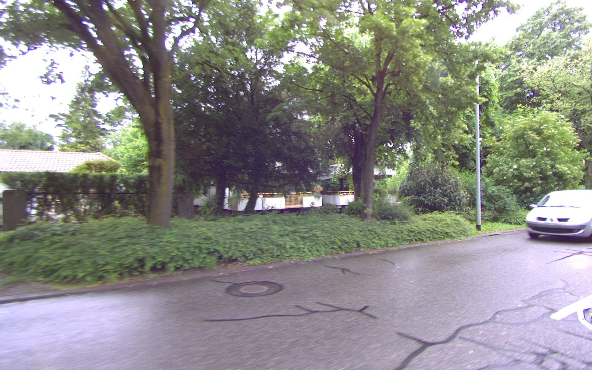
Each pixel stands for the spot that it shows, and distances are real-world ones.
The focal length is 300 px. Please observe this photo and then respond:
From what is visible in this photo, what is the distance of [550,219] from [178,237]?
38.2 ft

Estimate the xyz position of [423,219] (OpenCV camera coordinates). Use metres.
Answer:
(4.39, 1.09, 10.62)

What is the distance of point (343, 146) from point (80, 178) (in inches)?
481

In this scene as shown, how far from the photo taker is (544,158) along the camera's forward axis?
15248 mm

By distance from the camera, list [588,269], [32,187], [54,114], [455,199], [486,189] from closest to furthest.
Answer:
[588,269]
[54,114]
[32,187]
[455,199]
[486,189]

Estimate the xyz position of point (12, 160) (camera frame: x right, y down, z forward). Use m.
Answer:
(-20.86, -1.84, 22.14)

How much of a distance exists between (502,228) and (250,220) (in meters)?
10.6

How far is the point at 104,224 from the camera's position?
22.0 ft

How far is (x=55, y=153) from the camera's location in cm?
2470

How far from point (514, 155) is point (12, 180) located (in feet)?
69.0

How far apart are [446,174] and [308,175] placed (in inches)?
247

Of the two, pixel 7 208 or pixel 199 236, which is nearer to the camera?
pixel 199 236

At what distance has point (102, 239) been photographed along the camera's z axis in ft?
19.6

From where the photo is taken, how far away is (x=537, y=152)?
15.8 metres

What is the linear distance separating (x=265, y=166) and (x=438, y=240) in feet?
23.8

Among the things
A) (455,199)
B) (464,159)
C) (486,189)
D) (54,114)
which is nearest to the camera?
(54,114)

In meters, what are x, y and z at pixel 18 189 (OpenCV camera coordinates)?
(-7.61, 0.07, 8.26)

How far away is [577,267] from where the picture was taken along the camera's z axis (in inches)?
232

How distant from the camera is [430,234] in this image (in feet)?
33.6

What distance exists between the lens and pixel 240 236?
22.4 feet

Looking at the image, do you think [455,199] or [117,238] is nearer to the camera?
[117,238]

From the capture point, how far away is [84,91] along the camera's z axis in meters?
7.20

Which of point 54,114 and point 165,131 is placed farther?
point 54,114
